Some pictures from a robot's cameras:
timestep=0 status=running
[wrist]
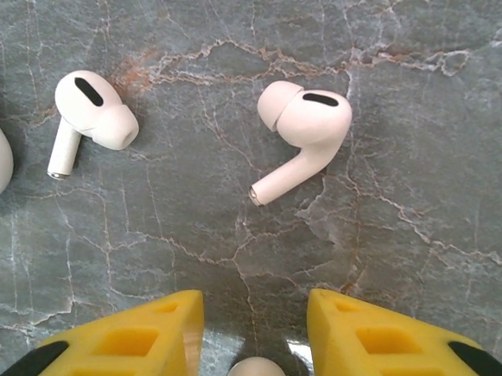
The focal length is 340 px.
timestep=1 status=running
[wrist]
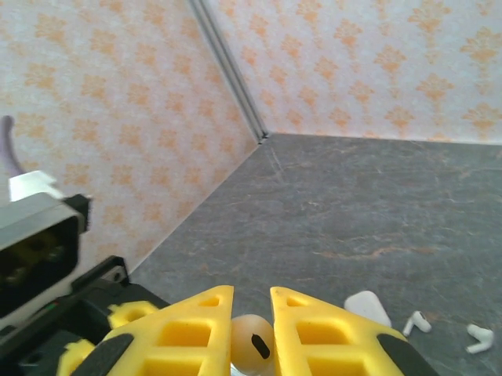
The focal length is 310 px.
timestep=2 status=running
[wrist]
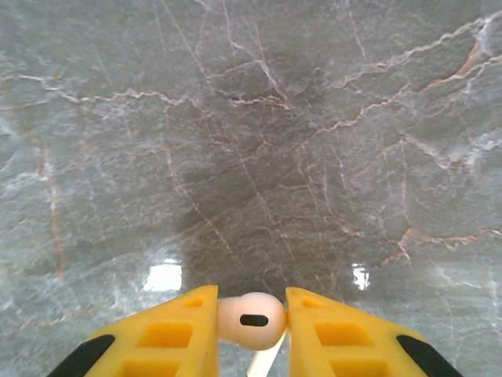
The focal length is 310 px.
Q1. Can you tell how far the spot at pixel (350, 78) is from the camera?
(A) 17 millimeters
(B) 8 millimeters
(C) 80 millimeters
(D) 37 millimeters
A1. (C)

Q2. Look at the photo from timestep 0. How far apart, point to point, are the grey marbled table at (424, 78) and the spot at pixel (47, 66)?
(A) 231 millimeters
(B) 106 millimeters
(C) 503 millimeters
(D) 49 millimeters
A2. (B)

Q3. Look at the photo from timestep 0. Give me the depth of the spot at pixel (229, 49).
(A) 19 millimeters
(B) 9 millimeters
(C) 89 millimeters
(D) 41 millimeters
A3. (C)

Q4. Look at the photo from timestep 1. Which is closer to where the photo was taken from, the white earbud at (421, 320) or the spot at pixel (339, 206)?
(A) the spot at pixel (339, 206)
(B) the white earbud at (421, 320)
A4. (B)

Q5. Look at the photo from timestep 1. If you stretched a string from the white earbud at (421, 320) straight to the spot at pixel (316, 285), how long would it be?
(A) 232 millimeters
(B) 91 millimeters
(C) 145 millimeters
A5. (C)

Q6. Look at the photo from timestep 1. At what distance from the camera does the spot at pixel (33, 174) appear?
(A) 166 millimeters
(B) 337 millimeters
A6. (A)

